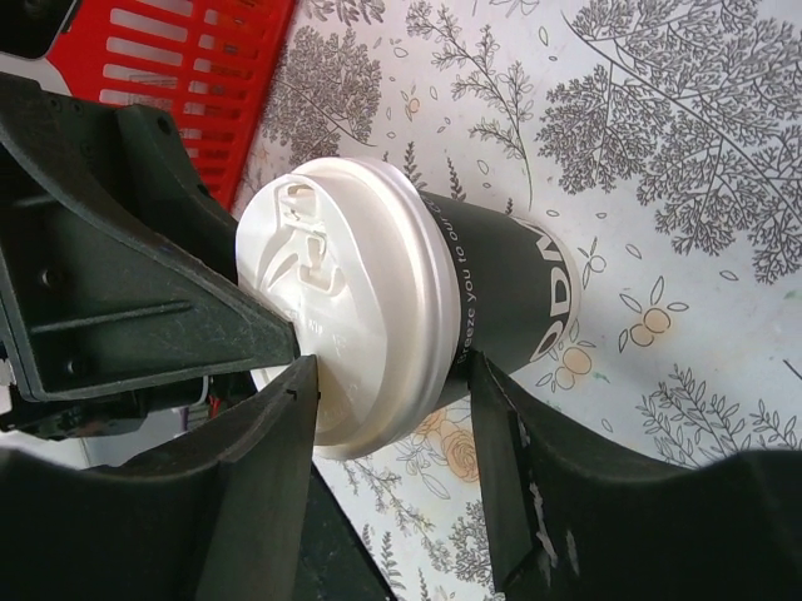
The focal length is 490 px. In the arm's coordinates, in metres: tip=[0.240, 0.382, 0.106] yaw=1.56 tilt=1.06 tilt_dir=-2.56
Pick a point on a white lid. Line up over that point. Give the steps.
White lid: pixel (343, 251)
Where the gripper would land: (396, 369)
Error right in the image ≈ 0.005 m (as if seen from straight overhead; perspective puts the point's pixel left of the landing spot)
Error up in the image ≈ 0.035 m
Image right, in the arm's axes = (cos(yaw), sin(yaw)) = (cos(1.56), sin(1.56)) = (0.011, 1.000)
Image up, in the arm's axes = (-sin(yaw), cos(yaw)) = (-1.000, 0.011)
Move = error right × image right + error up × image up = 0.005 × (0.011, 1.000) + 0.035 × (-1.000, 0.011) = (-0.035, 0.005) m
Goal = tip + move = (0.240, 0.382) + (-0.035, 0.005) = (0.205, 0.387) m
Distance to move = √((-0.035)² + 0.005²) = 0.035 m
Lined up to begin with (within 0.02 m)? 0.035 ≥ 0.02, so no
